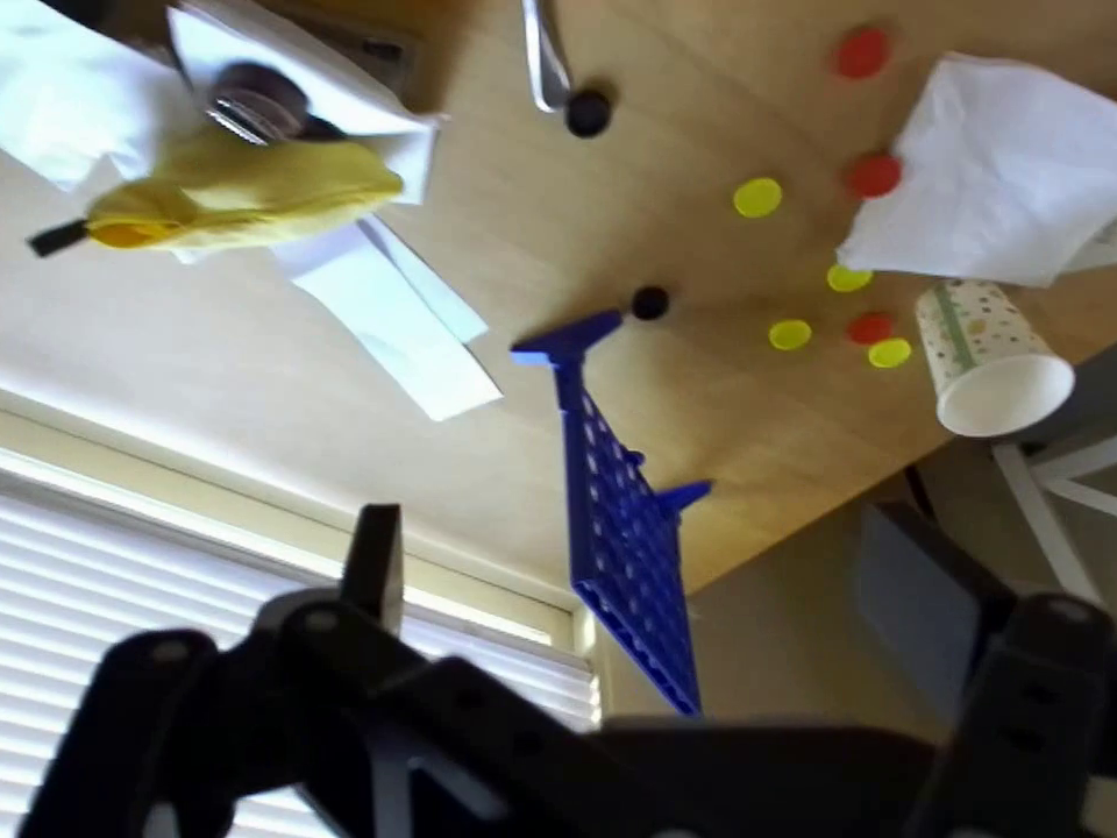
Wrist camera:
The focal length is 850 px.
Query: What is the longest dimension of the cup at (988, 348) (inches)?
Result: From one end to the other, the cup at (988, 348) is roughly 4.6 inches.
